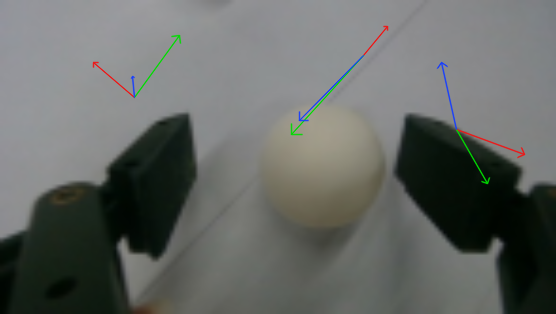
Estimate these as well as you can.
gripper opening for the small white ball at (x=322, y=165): 3.7 cm
